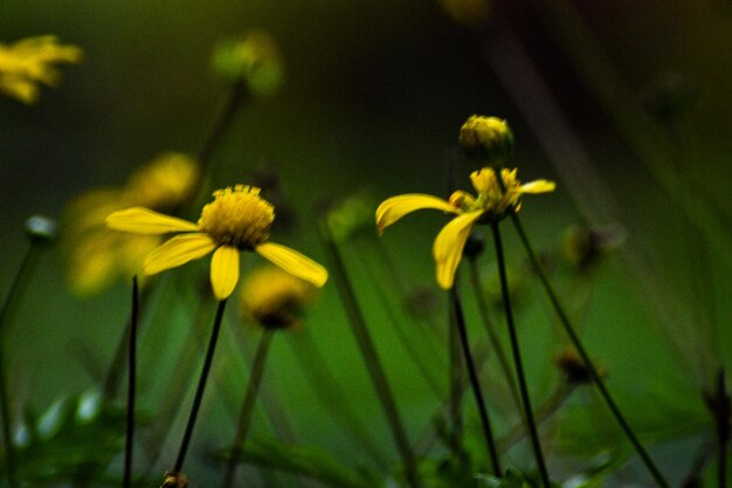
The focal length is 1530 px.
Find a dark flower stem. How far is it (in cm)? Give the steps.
Location: (474, 382)
Endpoints: (453, 288), (499, 475)
Size in pixels = sqrt((499 - 453)**2 + (475 - 288)**2) = 193 px
Actual size ~ 3.3 cm
Distance from the camera = focal length * actual size / size in pixels = 1530 * 3.3 / 193 = 26.2 cm
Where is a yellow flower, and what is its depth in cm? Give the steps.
Location: (219, 236)
Endpoints: (106, 222), (326, 272)
Size in pixels = sqrt((326 - 106)**2 + (272 - 222)**2) = 226 px
Actual size ~ 3.9 cm
Distance from the camera = focal length * actual size / size in pixels = 1530 * 3.9 / 226 = 26.4 cm
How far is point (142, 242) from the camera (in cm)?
43.9
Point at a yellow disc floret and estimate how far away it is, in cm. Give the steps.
Location: (237, 217)
Endpoints: (199, 219), (274, 215)
Size in pixels = sqrt((274 - 199)**2 + (219 - 215)**2) = 75 px
Actual size ~ 1.3 cm
Distance from the camera = focal length * actual size / size in pixels = 1530 * 1.3 / 75 = 26.5 cm
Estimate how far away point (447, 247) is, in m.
0.245
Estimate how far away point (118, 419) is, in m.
0.294
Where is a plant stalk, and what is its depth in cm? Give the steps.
Location: (200, 387)
Endpoints: (177, 472), (223, 300)
Size in pixels = sqrt((223 - 177)**2 + (472 - 300)**2) = 178 px
Actual size ~ 2.8 cm
Distance from the camera = focal length * actual size / size in pixels = 1530 * 2.8 / 178 = 24.1 cm
